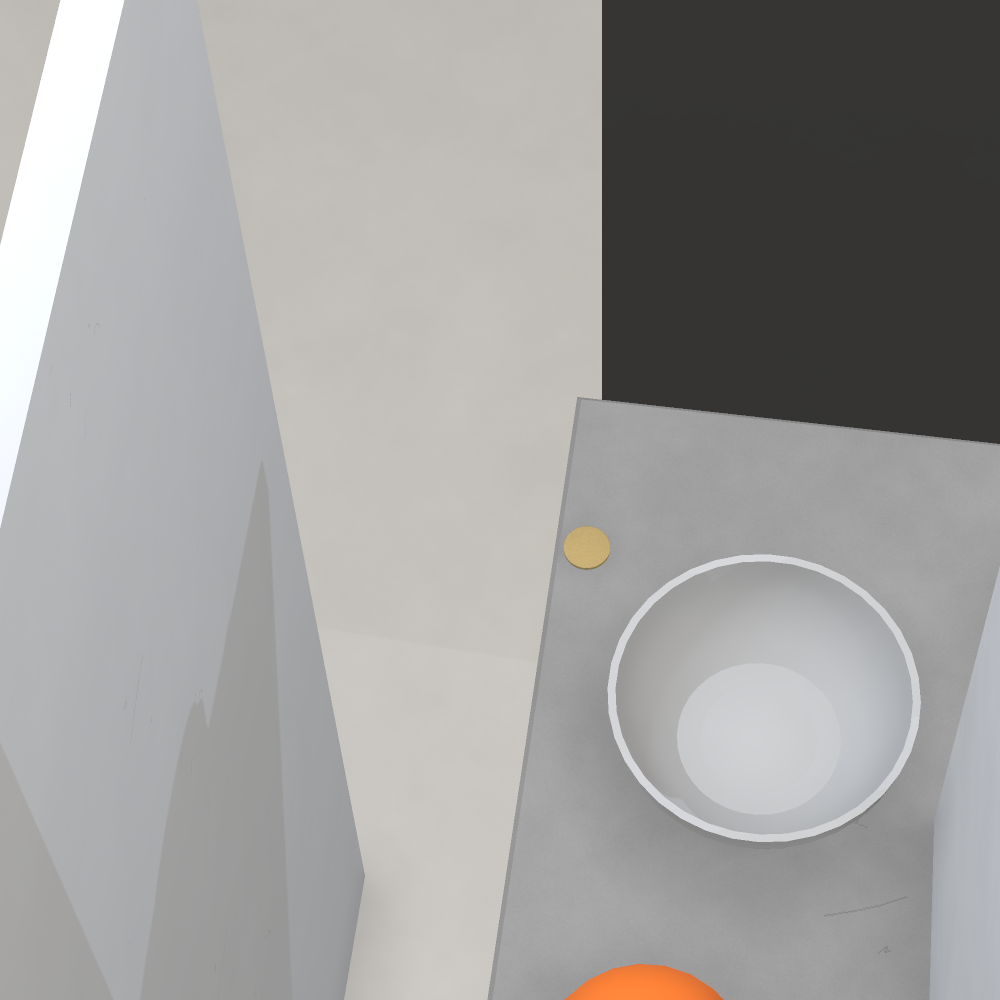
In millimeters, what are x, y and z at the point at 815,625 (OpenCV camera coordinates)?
(122, 49, 1243)

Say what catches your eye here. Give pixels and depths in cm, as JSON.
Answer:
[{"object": "bowl", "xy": [763, 700], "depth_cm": 124.7}]

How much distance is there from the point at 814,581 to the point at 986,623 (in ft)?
0.574

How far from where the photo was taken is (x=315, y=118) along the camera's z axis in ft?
7.071

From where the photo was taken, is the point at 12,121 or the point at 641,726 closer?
the point at 641,726

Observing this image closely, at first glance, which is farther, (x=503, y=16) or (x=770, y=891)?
(x=503, y=16)

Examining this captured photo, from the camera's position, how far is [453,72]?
7.115 ft

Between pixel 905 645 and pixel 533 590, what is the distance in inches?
31.35

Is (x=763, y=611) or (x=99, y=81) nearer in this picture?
(x=99, y=81)

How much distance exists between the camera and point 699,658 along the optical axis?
1.248m

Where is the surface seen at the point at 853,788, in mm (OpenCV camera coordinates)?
(134, 110, 1217)

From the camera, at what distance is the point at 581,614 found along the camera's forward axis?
4.167 ft

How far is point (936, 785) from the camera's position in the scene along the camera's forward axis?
1.233 metres

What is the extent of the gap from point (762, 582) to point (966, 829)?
18.1cm

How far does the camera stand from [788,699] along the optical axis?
1247mm

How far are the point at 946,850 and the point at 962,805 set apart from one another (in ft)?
0.193

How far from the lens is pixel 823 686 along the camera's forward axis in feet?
4.088

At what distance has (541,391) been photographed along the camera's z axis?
2.057m
